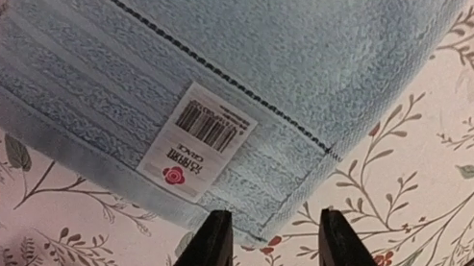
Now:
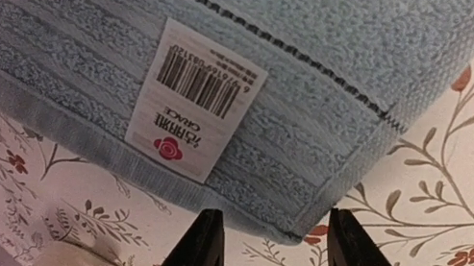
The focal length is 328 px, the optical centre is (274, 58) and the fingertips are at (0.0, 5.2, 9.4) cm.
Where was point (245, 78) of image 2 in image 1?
[241, 125]
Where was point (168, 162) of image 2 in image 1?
[171, 186]
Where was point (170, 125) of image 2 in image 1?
[180, 157]
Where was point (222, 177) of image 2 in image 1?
[210, 197]
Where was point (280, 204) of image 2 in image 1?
[253, 216]
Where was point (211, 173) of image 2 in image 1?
[203, 194]
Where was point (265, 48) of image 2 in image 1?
[256, 106]
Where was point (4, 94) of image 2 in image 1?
[27, 125]
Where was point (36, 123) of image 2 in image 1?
[55, 152]
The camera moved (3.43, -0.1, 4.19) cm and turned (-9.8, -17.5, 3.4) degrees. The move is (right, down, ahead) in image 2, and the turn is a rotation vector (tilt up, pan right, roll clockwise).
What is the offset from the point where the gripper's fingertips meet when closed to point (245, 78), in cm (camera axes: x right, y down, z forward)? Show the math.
Same point in image 1: (241, 125)
Lens distortion: small
With the camera's turn undone = (241, 125) rotated by (9.8, 17.5, -3.4) degrees = (344, 67)
Disparity in x = 344 - 245 = 99 px
Pixels from centre = 344 - 274 = 70 px
Depth = (focal length * move right - pixels from centre * move ahead) / disparity = (328 * 3.43 - 70 * 4.19) / 99 = (1125.04 - 293.3) / 99 = 831.74 / 99 = 8.4 cm
Right of the camera = (x - centre x) * depth / focal length = (245 - 274) * 8.4 / 328 = -0.7 cm
Down from the camera = (y - centre y) * depth / focal length = (78 - 58) * 8.4 / 328 = 0.5 cm
Offset = (right, down, depth) - fingertips = (-0.7, 0.5, 8.4) - (0.0, 5.2, 9.4) = (-0.7, -4.7, -1.0) cm
Between the fingers? no
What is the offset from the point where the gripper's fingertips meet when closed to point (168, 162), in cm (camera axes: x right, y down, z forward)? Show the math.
Same point in image 1: (171, 186)
Lens distortion: significant, but it mostly cancels in the depth
With the camera's turn undone = (171, 186) rotated by (9.8, 17.5, -3.4) degrees = (282, 123)
Disparity in x = 282 - 168 = 114 px
Pixels from centre = 282 - 274 = 8 px
Depth = (focal length * move right - pixels from centre * move ahead) / disparity = (328 * 3.43 - 8 * 4.19) / 114 = (1125.04 - 33.52) / 114 = 1091.52 / 114 = 9.6 cm
Right of the camera ≈ -3.4 cm
Down from the camera ≈ 3.3 cm
Offset = (right, down, depth) - fingertips = (-3.4, 3.3, 9.6) - (0.0, 5.2, 9.4) = (-3.4, -1.9, 0.2) cm
Between the fingers? maybe
